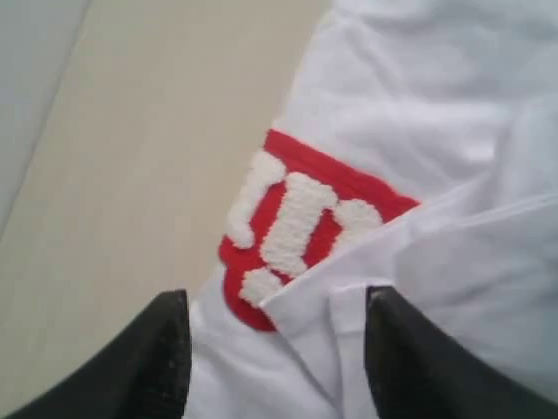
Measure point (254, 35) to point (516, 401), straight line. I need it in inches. 10.0 inches
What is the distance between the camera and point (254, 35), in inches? 11.2 inches
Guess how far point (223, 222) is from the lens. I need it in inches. 11.2 inches
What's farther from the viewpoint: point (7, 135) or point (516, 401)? point (7, 135)
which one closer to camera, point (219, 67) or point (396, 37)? point (396, 37)
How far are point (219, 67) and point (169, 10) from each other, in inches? 2.6 inches
